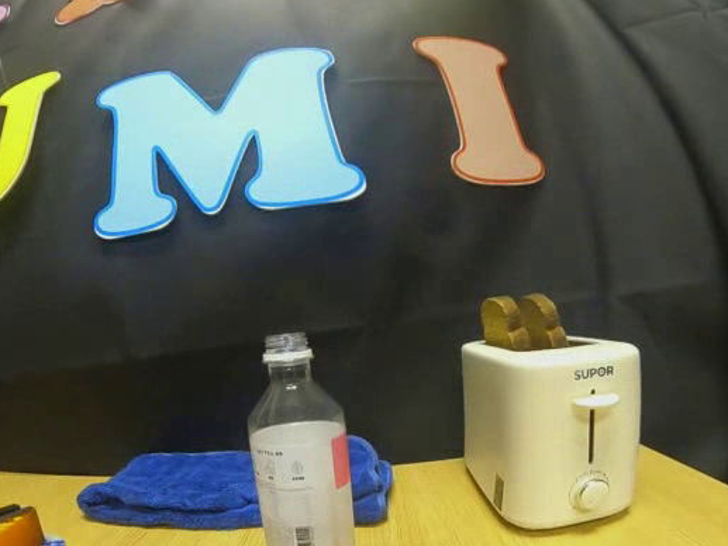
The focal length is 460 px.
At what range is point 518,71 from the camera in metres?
0.62

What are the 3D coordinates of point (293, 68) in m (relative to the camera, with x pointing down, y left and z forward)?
(-0.346, 0.084, 0.588)

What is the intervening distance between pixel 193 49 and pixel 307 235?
0.41 m

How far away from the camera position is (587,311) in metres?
0.55

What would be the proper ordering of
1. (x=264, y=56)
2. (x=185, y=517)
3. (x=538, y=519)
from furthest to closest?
(x=264, y=56) → (x=185, y=517) → (x=538, y=519)

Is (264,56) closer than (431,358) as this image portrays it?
No

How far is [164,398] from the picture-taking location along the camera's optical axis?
0.48m

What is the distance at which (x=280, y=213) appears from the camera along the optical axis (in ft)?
1.75

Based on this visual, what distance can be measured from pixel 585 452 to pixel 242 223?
449mm

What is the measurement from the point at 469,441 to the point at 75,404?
495mm

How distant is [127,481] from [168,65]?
0.67 metres

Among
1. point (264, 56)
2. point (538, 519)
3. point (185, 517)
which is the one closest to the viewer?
point (538, 519)

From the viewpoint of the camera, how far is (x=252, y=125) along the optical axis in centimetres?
55.7

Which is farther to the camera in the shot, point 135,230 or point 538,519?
point 135,230

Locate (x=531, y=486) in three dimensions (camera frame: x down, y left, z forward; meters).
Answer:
(0.166, -0.131, 0.277)

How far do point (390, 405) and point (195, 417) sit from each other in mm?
238

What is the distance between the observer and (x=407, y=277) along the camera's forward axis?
0.53 m

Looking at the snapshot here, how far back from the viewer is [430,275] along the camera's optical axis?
1.757ft

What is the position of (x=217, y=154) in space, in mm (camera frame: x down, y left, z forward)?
(-183, 179, 543)

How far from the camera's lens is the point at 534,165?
58.5 centimetres

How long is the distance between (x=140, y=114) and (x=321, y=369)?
47.7 cm

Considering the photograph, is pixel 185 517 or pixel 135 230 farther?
pixel 135 230

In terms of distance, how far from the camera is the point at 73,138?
538 mm
